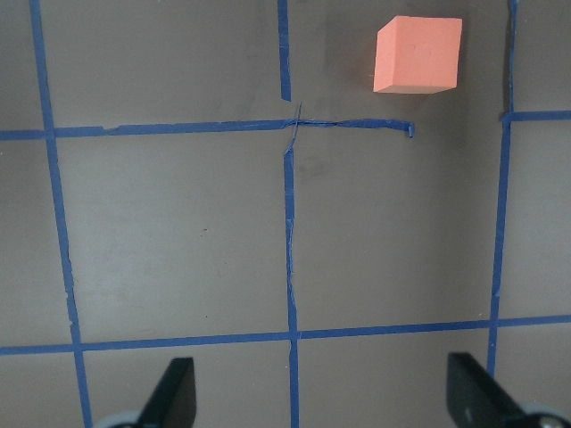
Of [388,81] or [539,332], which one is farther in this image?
[539,332]

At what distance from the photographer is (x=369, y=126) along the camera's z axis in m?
0.44

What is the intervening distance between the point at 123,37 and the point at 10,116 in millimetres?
142

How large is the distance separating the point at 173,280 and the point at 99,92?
0.693ft

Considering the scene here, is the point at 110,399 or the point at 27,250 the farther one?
the point at 110,399

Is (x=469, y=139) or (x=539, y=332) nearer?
(x=469, y=139)

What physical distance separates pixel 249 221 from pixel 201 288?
93 millimetres

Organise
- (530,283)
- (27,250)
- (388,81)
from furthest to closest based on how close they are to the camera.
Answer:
(530,283) > (27,250) > (388,81)

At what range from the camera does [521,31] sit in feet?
1.41

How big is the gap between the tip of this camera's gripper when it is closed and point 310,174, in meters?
0.30

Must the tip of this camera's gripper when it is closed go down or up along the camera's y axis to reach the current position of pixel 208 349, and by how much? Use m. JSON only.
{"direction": "down", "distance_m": 0.096}

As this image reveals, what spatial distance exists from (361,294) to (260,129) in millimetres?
217

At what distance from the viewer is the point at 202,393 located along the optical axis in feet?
1.60

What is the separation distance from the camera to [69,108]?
421 mm

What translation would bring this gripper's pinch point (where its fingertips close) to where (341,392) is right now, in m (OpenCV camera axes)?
(0.053, 0.154, 0.335)

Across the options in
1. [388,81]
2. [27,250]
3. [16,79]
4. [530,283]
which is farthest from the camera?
[530,283]

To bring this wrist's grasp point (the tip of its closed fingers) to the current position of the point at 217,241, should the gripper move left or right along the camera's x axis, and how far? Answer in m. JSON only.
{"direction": "left", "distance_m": 0.088}

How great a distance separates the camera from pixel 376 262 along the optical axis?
468mm

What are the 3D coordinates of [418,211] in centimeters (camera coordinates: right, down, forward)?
(14.7, -0.4, 46.0)

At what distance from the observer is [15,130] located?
422 millimetres

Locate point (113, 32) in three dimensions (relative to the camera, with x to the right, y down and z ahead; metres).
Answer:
(-0.172, -0.182, 0.410)

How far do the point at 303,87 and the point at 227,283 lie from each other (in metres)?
0.23

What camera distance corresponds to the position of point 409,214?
1.508ft

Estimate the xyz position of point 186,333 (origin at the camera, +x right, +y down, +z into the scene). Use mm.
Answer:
(-114, 135, 472)

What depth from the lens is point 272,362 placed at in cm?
48.4

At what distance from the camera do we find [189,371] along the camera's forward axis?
13.8 centimetres

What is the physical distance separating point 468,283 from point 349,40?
301 millimetres
